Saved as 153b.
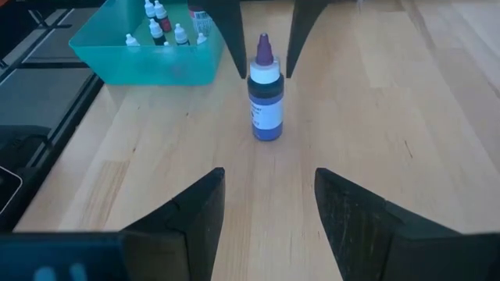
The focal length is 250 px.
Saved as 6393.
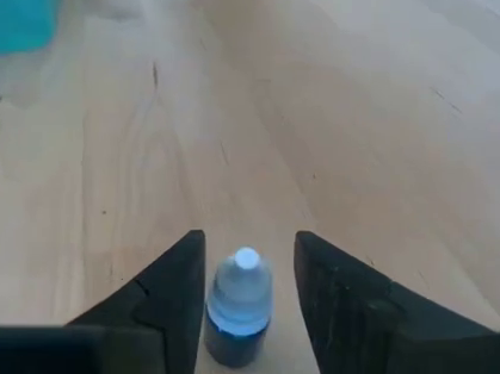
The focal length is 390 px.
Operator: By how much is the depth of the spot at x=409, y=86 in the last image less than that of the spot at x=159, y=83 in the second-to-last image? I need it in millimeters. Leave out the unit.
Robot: 106
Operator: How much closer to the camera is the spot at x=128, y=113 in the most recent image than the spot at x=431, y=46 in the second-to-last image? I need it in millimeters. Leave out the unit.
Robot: 160
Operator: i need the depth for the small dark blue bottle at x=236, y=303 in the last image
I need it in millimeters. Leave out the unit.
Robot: 97
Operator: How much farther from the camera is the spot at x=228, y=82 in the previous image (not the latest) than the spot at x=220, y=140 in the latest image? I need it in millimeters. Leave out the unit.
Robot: 155
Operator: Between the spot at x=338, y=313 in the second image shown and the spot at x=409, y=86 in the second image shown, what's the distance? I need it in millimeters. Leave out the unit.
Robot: 207
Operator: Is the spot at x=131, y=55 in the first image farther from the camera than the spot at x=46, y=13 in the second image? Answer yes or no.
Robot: Yes
